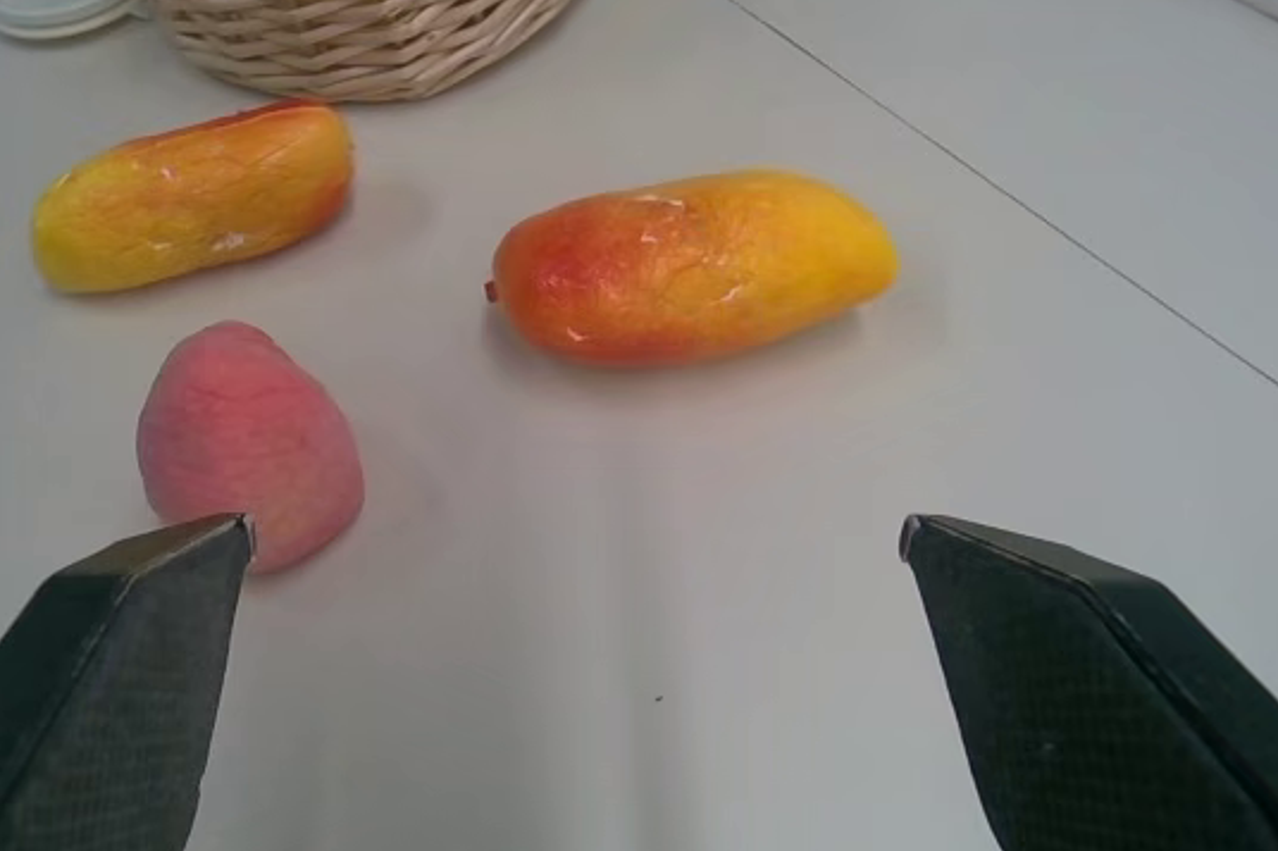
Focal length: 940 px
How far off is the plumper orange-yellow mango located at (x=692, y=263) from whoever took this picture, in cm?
25.3 centimeters.

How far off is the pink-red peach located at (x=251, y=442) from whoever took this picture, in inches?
9.3 inches.

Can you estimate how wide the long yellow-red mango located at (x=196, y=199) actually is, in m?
0.044 meters.

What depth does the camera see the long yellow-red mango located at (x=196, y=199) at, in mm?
298 millimeters.

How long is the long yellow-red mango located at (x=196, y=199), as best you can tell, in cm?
10.6 centimeters.

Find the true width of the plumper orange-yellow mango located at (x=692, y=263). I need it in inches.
2.0 inches.

